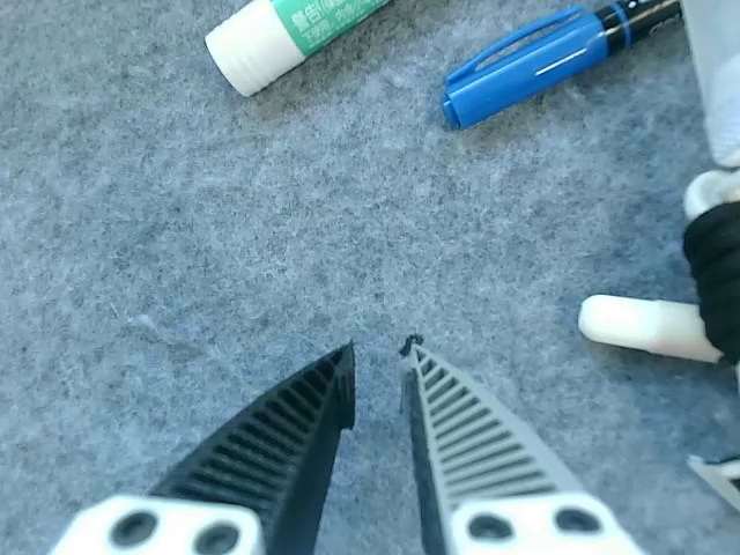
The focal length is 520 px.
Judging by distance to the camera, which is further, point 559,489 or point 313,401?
point 313,401

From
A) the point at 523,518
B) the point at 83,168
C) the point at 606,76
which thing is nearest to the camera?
the point at 523,518

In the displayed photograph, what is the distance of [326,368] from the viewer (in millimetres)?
127

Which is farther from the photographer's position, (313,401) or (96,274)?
(96,274)

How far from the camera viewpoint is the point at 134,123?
18.7 cm

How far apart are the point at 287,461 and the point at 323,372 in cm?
3.1

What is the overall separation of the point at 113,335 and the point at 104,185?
54 millimetres

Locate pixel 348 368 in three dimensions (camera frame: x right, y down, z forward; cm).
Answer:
(-0.5, 2.3, 12.9)

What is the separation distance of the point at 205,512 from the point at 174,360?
108 millimetres

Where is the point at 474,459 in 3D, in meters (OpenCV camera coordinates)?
(0.017, 0.030, 0.084)

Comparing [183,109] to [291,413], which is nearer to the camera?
[291,413]

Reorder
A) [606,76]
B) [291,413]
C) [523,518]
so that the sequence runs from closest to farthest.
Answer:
[523,518], [291,413], [606,76]

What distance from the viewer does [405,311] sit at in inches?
6.32

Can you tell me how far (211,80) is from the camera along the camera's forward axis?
18.3 cm

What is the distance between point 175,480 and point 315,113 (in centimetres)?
12.3

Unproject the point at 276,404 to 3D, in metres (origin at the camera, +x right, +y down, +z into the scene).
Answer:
(-0.020, 0.027, 0.109)

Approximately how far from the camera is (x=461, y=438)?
89 millimetres

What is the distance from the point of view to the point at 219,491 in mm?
85

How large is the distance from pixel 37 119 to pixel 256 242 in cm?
10.2

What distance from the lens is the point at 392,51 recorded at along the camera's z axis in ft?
0.56

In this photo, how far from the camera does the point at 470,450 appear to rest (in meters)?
0.09

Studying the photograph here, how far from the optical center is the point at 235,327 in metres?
0.17
